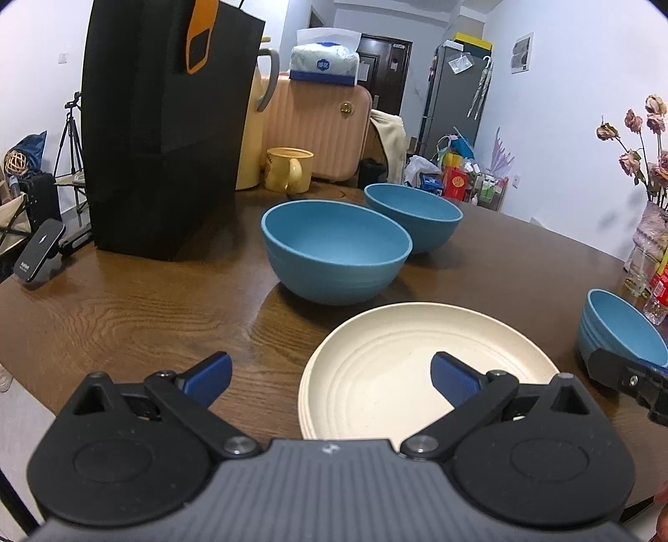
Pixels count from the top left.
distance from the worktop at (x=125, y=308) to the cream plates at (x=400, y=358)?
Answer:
26.7 cm
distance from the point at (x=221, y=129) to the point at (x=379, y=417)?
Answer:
42.3 cm
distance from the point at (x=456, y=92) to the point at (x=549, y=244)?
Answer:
278.6 cm
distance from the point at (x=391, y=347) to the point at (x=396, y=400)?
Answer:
4.9 cm
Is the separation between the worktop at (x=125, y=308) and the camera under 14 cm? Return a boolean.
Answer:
false
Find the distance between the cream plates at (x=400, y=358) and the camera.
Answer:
25.0 cm
